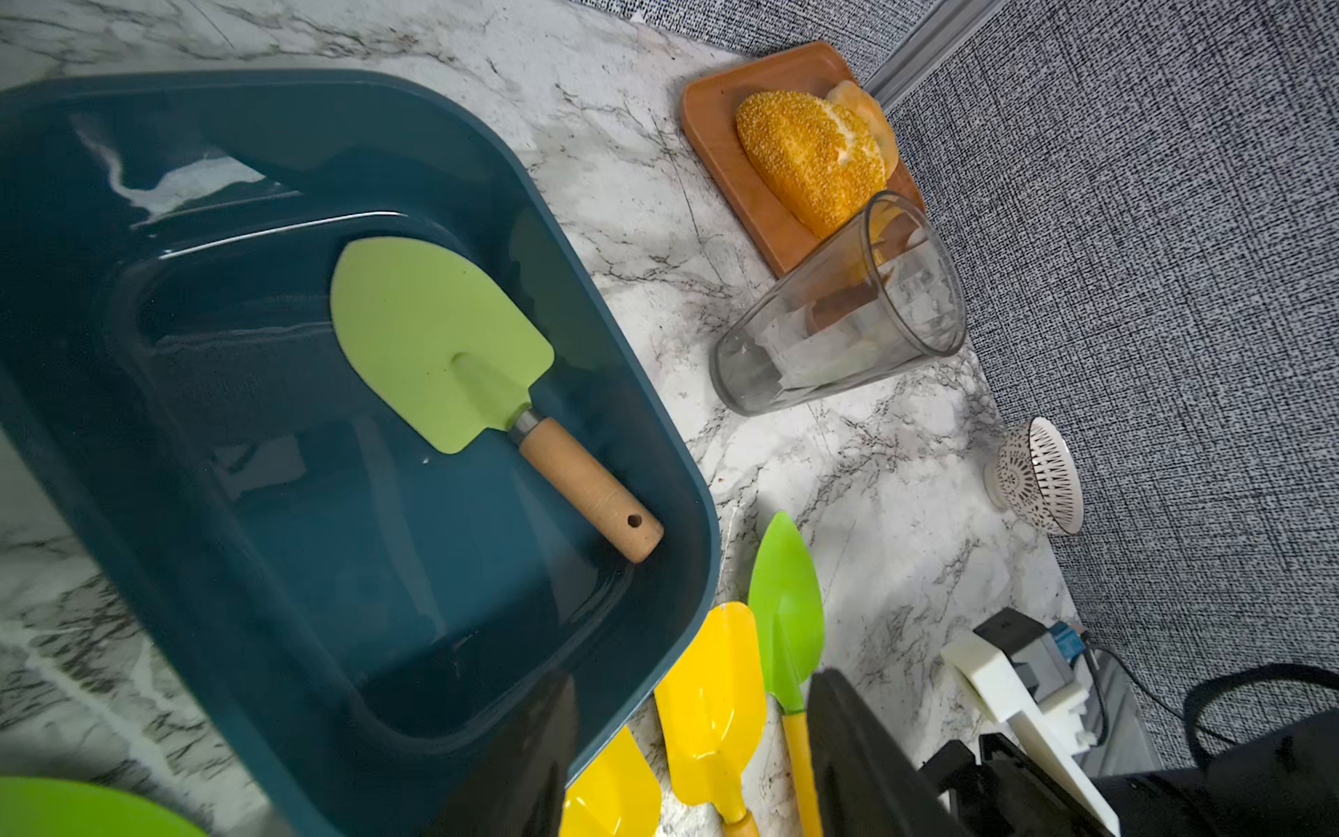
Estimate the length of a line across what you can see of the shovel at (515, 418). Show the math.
True span ≈ 18.5 cm
Edge pixels: (344, 247), (649, 552)
Span in pixels = √((649 - 344)² + (552 - 247)²) = 431 px
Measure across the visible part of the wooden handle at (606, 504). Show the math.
True span ≈ 7.7 cm
Edge pixels: (532, 429), (652, 550)
Span in pixels = √((652 - 532)² + (550 - 429)²) = 170 px
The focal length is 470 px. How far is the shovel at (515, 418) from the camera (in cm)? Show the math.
Distance from the camera = focal length · true span / span in pixels = 470 · 18.5 / 431 = 20.2 cm
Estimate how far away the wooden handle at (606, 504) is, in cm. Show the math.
Distance from the camera = focal length · true span / span in pixels = 470 · 7.7 / 170 = 21.3 cm
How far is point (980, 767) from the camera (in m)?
0.249
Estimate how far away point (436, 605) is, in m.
0.195
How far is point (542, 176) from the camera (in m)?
0.276
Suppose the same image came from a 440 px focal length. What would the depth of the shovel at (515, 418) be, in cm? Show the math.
Distance from the camera = focal length · true span / span in pixels = 440 · 18.5 / 431 = 18.9 cm
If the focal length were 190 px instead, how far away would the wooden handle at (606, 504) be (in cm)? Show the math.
Distance from the camera = focal length · true span / span in pixels = 190 · 7.7 / 170 = 8.6 cm
